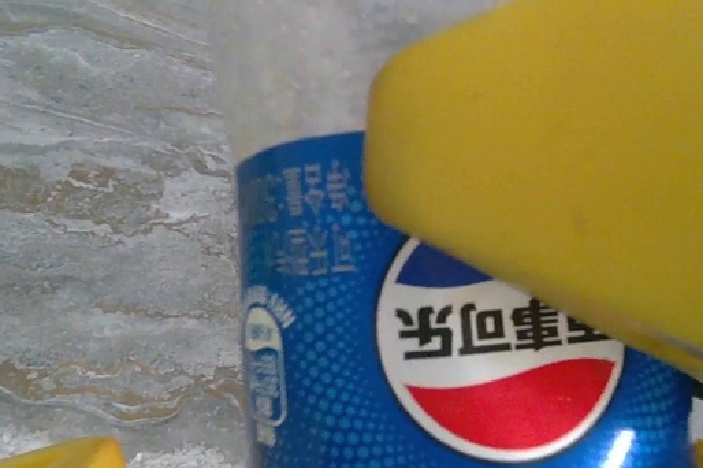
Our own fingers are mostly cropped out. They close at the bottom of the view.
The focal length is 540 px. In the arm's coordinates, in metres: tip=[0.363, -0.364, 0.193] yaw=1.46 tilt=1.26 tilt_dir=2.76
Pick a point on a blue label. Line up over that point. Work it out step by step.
Blue label: at (469, 386)
Going straight down, the gripper lands: below the picture
Offset right in the picture ≈ -0.023 m
Offset up in the picture ≈ -0.010 m, after correcting for the viewing angle (in raw pixels, the point is above the landing spot)
Picture right, in the arm's axes = (cos(yaw), sin(yaw)) = (cos(1.46), sin(1.46)) = (0.111, 0.994)
Picture up, in the arm's axes = (-sin(yaw), cos(yaw)) = (-0.994, 0.111)
Move = offset right × picture right + offset up × picture up = -0.023 × (0.111, 0.994) + (-0.010) × (-0.994, 0.111) = (0.007, -0.024) m
New position = tip + move = (0.363, -0.364) + (0.007, -0.024) = (0.370, -0.388) m
Distance to move = √(0.007² + (-0.024)²) = 0.025 m
Lined up already (within 0.02 m)? 0.025 ≥ 0.02, so no
